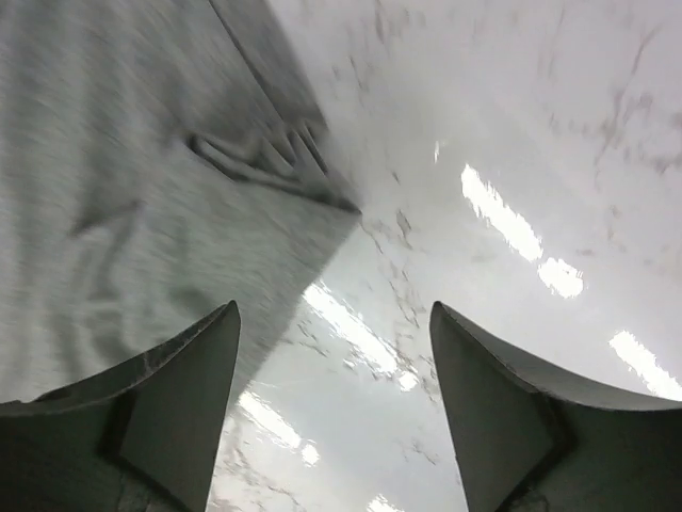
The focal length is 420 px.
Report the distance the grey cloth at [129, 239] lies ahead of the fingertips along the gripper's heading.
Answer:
about 2.5 inches
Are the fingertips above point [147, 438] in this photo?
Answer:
yes
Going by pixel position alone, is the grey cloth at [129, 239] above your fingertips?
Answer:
yes
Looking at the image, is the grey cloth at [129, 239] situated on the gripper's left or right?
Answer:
left
